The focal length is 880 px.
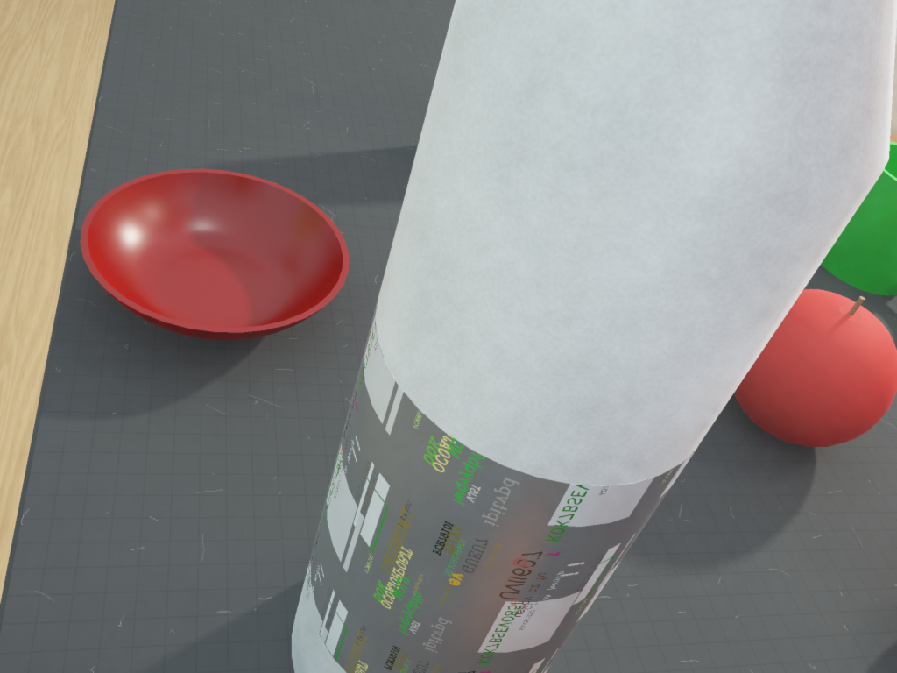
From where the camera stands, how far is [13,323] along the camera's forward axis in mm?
1538

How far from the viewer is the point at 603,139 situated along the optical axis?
0.140 meters

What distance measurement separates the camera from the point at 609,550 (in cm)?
21.8

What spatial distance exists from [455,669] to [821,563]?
232mm

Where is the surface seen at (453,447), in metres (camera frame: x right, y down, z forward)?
(0.001, 0.024, 0.193)

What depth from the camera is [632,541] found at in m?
0.231

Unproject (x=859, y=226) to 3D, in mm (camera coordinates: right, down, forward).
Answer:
(268, -72, 576)

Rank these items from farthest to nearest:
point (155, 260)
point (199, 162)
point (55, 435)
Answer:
1. point (199, 162)
2. point (155, 260)
3. point (55, 435)

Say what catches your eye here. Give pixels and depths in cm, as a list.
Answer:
- bowl [214, 253]: 44.9 cm

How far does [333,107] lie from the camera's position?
0.596 m

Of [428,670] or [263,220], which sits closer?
[428,670]

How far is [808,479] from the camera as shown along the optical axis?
0.443 m

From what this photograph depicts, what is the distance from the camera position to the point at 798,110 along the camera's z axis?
0.139 metres

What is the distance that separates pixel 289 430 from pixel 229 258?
11.3cm

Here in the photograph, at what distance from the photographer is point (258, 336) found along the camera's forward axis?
15.35 inches

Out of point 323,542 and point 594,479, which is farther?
point 323,542

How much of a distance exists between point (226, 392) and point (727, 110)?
0.970 ft

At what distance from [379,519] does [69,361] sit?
21.7 centimetres
